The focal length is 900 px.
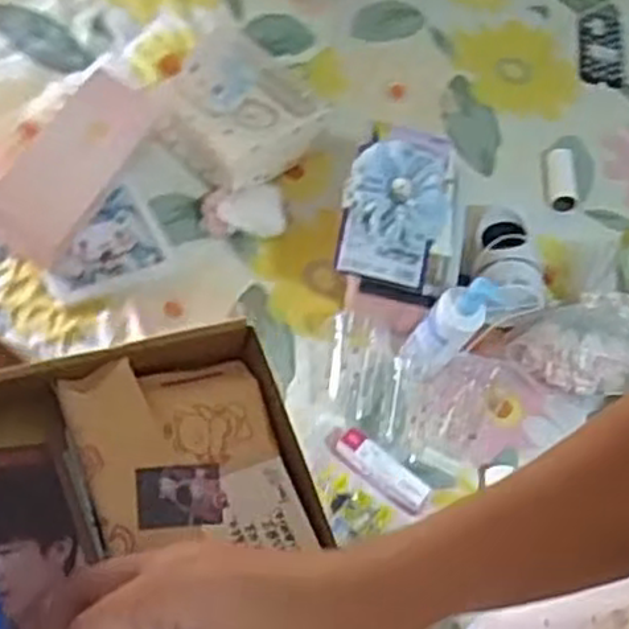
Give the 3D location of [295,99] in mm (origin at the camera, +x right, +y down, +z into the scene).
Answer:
(-24, -306, 1375)

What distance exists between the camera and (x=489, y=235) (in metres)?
1.321

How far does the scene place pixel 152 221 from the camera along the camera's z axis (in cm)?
134.4

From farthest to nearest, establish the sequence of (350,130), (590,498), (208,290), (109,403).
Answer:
(350,130)
(208,290)
(109,403)
(590,498)

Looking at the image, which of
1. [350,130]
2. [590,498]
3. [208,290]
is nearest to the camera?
[590,498]

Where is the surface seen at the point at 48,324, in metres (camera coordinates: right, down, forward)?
(-0.355, 0.018, 1.249)

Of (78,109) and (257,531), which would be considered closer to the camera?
(257,531)

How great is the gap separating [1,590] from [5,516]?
35 millimetres

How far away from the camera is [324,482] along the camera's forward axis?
3.656 ft

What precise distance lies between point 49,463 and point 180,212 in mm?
936

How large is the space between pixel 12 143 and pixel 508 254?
68.9cm

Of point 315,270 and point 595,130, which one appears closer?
point 315,270

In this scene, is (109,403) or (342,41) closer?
(109,403)

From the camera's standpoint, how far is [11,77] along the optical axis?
1.364m

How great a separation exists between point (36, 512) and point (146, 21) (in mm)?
1203

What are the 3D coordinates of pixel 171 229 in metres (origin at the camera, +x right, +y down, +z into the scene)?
(-0.203, -0.117, 1.344)

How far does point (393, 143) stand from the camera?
3.938 ft

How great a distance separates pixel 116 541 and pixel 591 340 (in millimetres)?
895

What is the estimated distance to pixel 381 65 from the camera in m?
1.534

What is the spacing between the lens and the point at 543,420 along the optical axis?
1.231 meters

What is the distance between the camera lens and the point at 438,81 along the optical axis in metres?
1.536

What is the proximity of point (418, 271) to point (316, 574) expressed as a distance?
33.02 inches

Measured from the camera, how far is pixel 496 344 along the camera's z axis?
1269 mm
